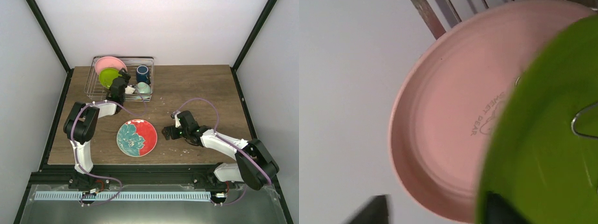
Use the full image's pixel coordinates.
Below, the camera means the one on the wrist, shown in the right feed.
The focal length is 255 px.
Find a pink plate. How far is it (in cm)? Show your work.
Pixel: (446, 122)
Edges: (413, 196), (526, 0)
Size in the image = √((526 − 413)² + (196 − 0)²) = 226 px
Real size ≈ 16.5 cm
Distance = focal length × real size / size in the image = 255 × 16.5 / 226 = 18.6 cm
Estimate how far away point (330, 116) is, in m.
0.304
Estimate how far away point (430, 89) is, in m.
0.182
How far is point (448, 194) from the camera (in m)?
0.234
